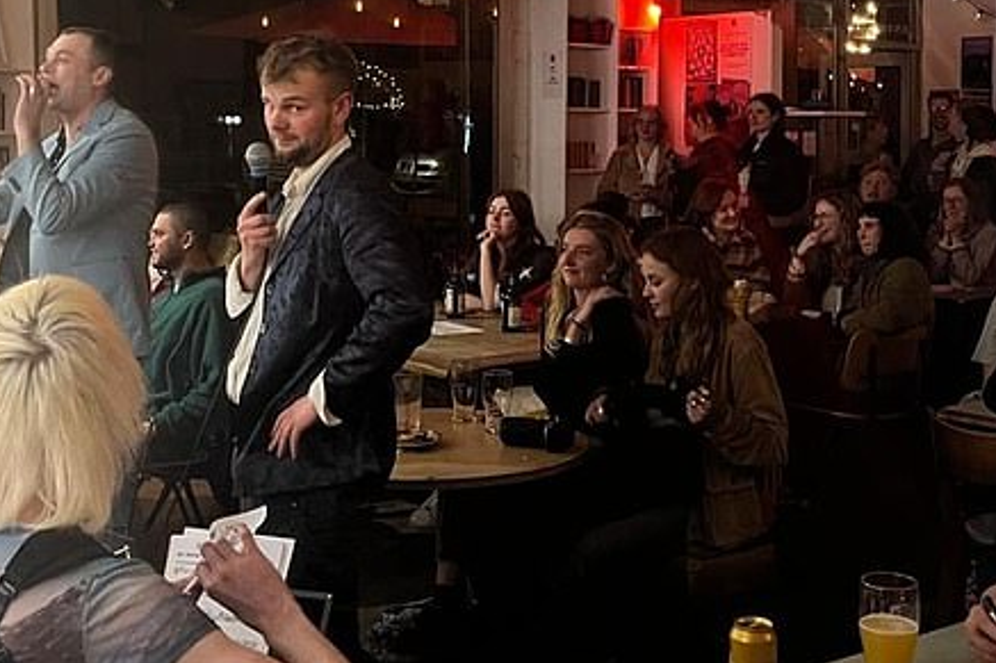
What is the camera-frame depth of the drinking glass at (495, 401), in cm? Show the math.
Edges: (499, 369), (491, 433)
Actual size across the view ≈ 16.0 cm
Size in the image = √((499 − 491)² + (433 − 369)²) = 64 px
Focal length ≈ 1370 px
Distance from the camera = focal length × actual size ÷ size in the image = 1370 × 16.0 ÷ 64 = 342.5 cm
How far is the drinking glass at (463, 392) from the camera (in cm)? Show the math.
Edges: (465, 368), (463, 422)
Actual size across the view ≈ 13.6 cm
Size in the image = √((465 − 463)² + (422 − 368)²) = 54 px
Distance from the camera = focal length × actual size ÷ size in the image = 1370 × 13.6 ÷ 54 = 345.0 cm
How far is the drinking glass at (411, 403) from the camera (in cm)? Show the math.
Edges: (408, 367), (407, 438)
Actual size across the view ≈ 16.5 cm
Size in the image = √((408 − 407)² + (438 − 367)²) = 71 px
Distance from the camera = focal length × actual size ÷ size in the image = 1370 × 16.5 ÷ 71 = 318.4 cm
